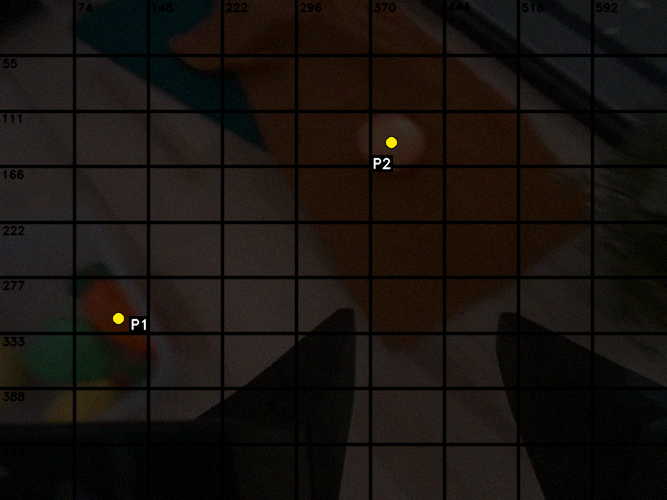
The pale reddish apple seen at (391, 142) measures 6.2 cm across.
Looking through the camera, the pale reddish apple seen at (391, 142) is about 38.2 cm away.
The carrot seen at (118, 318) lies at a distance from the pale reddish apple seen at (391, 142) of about 25.7 cm.
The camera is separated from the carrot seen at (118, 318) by 34.3 cm.
